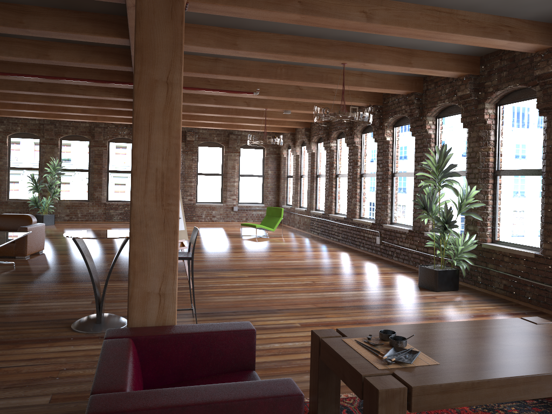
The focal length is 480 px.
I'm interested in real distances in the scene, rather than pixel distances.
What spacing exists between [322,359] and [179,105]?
175cm

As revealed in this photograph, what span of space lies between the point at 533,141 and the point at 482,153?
79cm

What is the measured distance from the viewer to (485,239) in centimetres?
689

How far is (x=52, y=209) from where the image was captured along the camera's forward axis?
15.3 meters

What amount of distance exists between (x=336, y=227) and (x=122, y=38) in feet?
25.4

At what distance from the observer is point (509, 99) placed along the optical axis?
21.8 ft

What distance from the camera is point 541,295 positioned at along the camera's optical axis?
5.84 meters

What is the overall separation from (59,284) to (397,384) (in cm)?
557

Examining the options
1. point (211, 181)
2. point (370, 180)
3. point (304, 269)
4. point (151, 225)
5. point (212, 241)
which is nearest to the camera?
point (151, 225)

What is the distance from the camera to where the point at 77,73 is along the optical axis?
8.22 meters

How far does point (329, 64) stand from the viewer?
259 inches

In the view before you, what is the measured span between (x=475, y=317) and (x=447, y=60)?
11.6 ft

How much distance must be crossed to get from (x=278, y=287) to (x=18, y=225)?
543cm

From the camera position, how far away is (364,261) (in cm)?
921

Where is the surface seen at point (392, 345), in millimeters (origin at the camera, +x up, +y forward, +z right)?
(-917, 2721, 662)

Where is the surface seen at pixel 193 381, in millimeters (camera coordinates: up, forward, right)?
(-1103, 2674, -463)

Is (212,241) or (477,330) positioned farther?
(212,241)

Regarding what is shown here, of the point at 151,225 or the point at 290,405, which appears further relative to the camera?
the point at 151,225

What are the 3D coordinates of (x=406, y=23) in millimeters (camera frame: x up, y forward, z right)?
(1685, 4983, 1364)

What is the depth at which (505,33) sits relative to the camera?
531cm

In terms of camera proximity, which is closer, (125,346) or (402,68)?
(125,346)

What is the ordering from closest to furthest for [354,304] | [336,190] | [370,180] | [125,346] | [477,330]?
[125,346] → [477,330] → [354,304] → [370,180] → [336,190]

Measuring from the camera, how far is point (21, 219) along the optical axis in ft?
29.7
